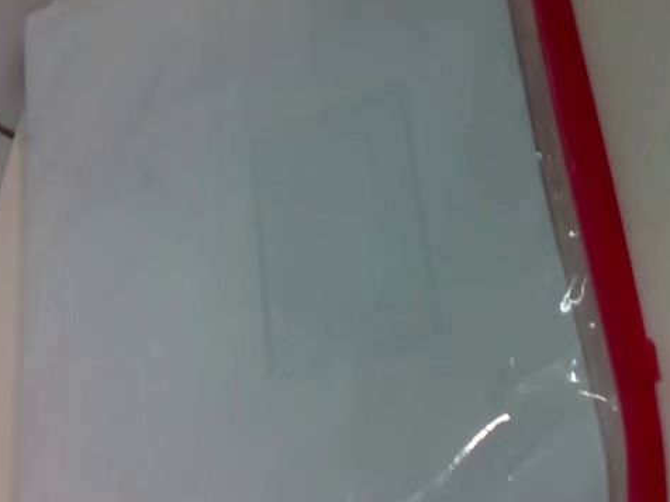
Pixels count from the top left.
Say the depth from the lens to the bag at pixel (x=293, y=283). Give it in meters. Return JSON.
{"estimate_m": 0.288}
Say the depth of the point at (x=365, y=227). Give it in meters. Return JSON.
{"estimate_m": 0.280}
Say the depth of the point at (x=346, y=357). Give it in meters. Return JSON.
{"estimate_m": 0.271}
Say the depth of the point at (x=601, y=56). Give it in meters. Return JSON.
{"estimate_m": 0.264}
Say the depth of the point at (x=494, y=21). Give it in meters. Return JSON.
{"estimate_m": 0.276}
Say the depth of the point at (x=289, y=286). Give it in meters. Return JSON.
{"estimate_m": 0.289}
